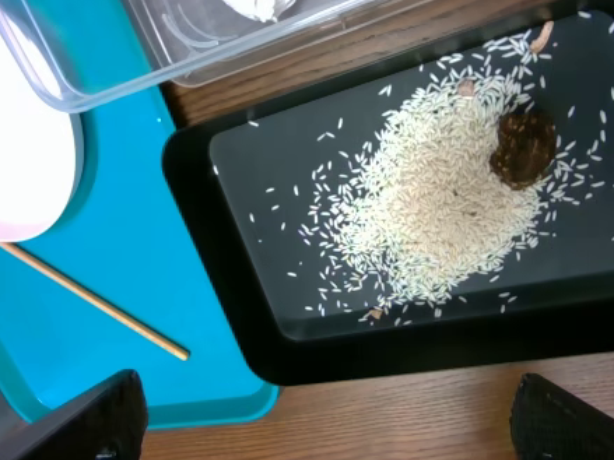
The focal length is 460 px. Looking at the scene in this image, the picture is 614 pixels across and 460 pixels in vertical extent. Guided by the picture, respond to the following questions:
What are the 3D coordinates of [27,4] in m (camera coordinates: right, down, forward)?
(-0.126, -0.102, 0.209)

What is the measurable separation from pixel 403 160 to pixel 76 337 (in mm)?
337

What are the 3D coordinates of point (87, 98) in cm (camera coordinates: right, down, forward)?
(-10.1, -6.1, 21.3)

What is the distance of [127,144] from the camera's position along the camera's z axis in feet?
1.089

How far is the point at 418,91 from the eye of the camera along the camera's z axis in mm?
259

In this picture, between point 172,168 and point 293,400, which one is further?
point 293,400

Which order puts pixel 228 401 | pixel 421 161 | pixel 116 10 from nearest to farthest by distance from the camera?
1. pixel 421 161
2. pixel 116 10
3. pixel 228 401

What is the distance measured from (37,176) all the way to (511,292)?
14.15 inches

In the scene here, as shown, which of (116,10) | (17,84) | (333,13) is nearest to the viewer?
(333,13)

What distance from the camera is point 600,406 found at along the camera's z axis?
299mm

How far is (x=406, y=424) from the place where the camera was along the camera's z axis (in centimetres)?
35.1

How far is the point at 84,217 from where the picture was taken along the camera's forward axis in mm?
368

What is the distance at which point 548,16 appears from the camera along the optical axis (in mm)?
226

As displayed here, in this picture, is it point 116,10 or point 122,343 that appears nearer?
point 116,10

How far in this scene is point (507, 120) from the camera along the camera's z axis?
9.79 inches

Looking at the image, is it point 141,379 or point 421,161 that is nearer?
point 421,161

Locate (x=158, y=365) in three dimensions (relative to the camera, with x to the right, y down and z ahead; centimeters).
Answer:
(-13.0, 12.0, 40.5)

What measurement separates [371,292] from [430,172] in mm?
95

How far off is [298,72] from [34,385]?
41.4 cm

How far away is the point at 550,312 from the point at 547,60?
0.154 metres

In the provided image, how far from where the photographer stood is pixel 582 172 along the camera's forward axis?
250 millimetres

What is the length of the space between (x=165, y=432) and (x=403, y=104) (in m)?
0.373

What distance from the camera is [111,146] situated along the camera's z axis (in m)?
0.336
